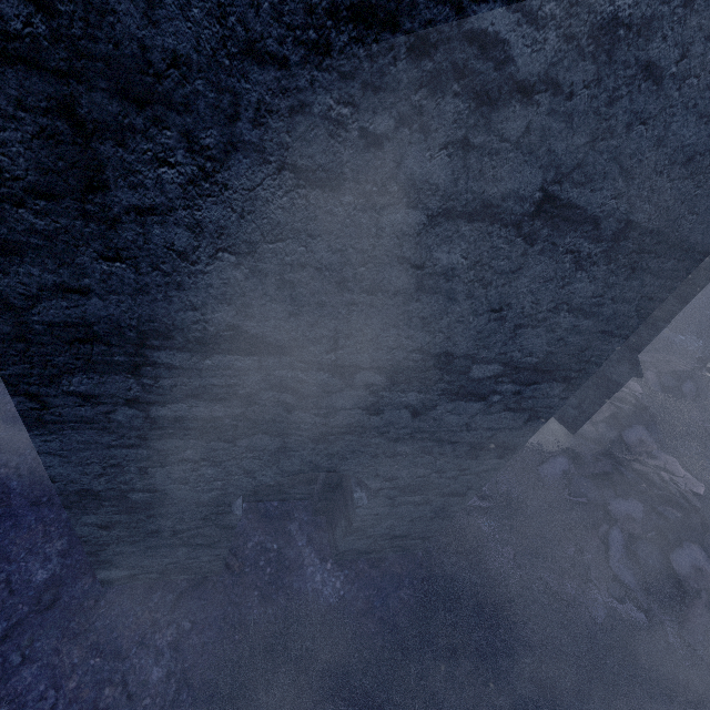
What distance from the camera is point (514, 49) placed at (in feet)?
3.78

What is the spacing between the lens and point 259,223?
1.37 meters

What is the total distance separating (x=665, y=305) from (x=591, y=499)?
9.87 ft

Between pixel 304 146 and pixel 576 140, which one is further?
pixel 576 140

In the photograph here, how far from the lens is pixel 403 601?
4.04 m

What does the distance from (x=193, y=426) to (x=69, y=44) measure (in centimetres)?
170

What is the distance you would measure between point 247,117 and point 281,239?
42 centimetres

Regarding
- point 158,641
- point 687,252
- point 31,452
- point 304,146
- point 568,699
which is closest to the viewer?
point 304,146

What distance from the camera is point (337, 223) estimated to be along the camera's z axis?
4.68ft

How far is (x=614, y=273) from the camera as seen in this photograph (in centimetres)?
191

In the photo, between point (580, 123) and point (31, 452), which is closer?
point (580, 123)

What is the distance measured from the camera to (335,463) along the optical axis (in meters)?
2.67

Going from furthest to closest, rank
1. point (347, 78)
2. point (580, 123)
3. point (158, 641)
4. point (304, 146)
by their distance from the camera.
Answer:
point (158, 641)
point (580, 123)
point (304, 146)
point (347, 78)

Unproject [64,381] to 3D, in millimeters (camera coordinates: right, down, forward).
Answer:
(-1380, 124, 1688)

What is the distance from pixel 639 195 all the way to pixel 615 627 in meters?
5.15

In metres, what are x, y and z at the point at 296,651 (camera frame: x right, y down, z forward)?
(-0.52, 2.67, 3.19)

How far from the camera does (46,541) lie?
351 centimetres

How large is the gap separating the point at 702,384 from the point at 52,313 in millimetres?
14047

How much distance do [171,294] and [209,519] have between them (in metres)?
2.15

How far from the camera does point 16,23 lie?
911 millimetres

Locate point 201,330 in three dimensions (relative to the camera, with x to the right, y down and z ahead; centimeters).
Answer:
(-71, -12, 164)

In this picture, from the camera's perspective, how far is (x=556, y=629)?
405 centimetres
